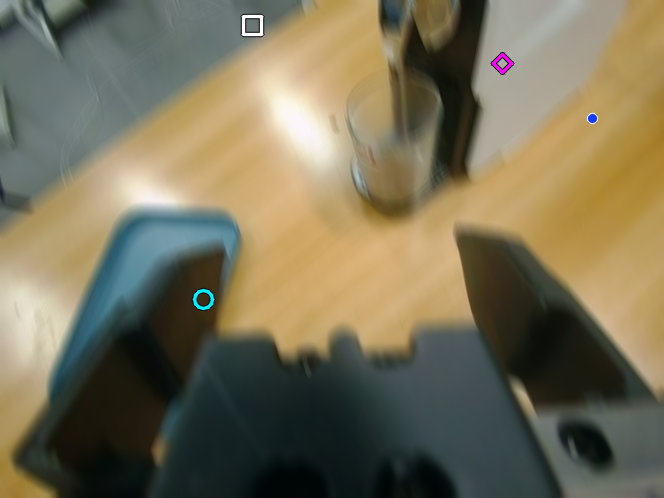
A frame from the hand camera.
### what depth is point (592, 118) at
12.6 inches

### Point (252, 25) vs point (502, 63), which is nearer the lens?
point (502, 63)

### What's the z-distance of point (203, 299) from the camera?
4.0 inches

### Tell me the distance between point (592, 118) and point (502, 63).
7.7 inches

